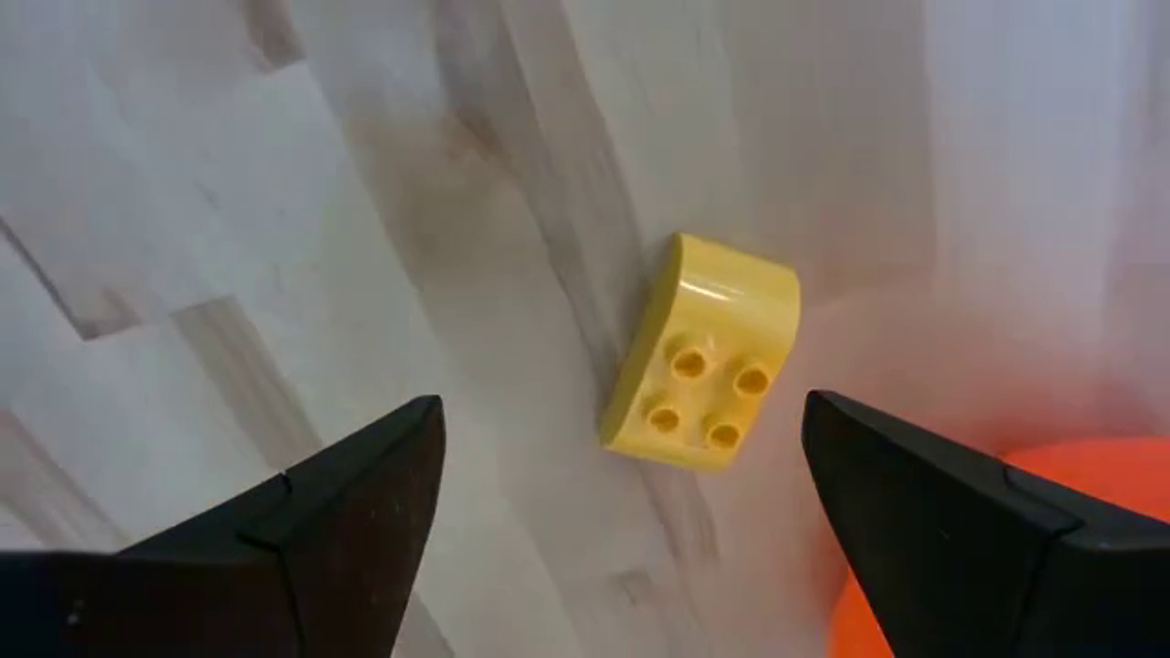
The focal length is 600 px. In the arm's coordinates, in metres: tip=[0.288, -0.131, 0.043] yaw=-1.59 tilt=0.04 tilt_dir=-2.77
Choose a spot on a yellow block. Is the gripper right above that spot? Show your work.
Yellow block: at (702, 373)
Going straight down, the gripper lands at: (619, 316)
Offset right in the picture ≈ 0.018 m
Offset up in the picture ≈ -0.006 m
Picture right, in the arm's axes = (cos(yaw), sin(yaw)) = (cos(-1.59), sin(-1.59)) = (-0.019, -1.000)
Picture up, in the arm's axes = (-sin(yaw), cos(yaw)) = (1.000, -0.019)
Move = offset right · picture right + offset up · picture up = 0.018 · (-0.019, -1.000) + (-0.006) · (1.000, -0.019) = (-0.006, -0.018) m
New position = tip + move = (0.288, -0.131) + (-0.006, -0.018) = (0.282, -0.149) m
Length of the move = √((-0.006)² + (-0.018)²) = 0.019 m
Lined up (within 0.02 m)? 0.019 < 0.02, so yes
